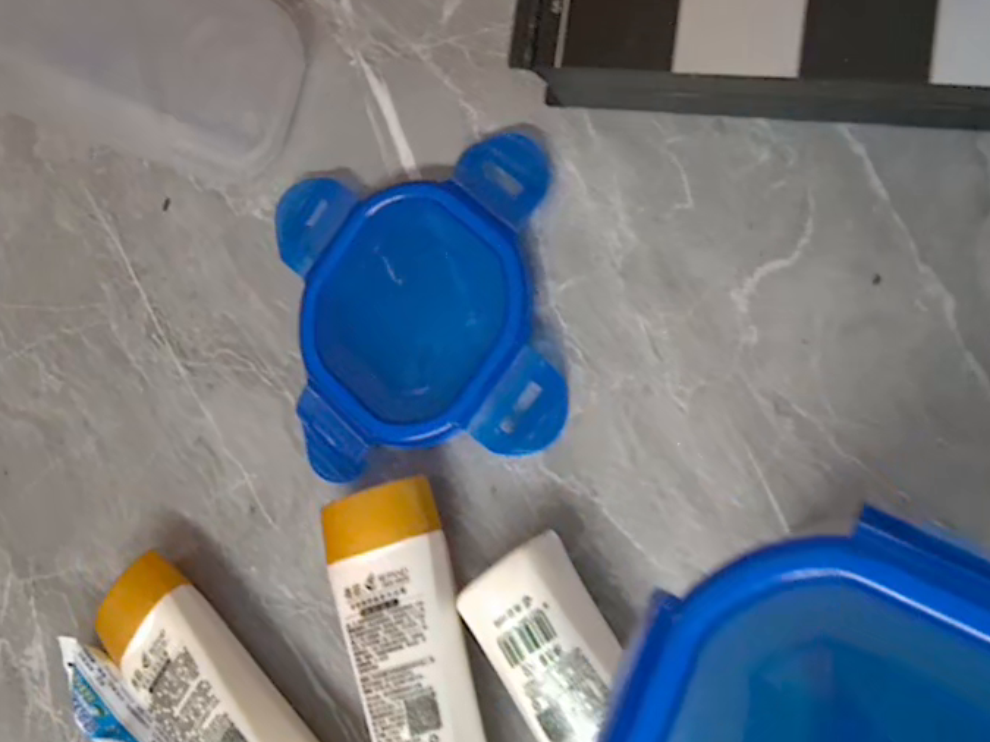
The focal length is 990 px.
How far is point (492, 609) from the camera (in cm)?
30.2
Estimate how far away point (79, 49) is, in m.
0.27
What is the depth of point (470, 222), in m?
0.33
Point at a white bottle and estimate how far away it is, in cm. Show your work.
Pixel: (386, 547)
Endpoints: (362, 701), (471, 676)
Apparent span = √((471 − 362)² + (701 − 676)²) = 112 px
Physical span ≈ 3.5 cm
Distance = focal length × physical span ÷ apparent span = 990 × 3.5 ÷ 112 = 30.9 cm
